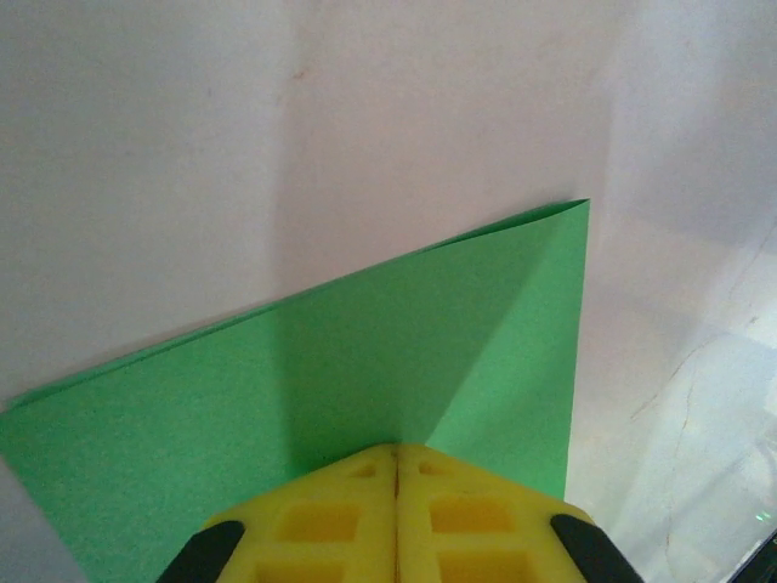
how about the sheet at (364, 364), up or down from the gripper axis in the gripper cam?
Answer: up
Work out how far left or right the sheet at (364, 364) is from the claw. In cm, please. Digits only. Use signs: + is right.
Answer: -0.6
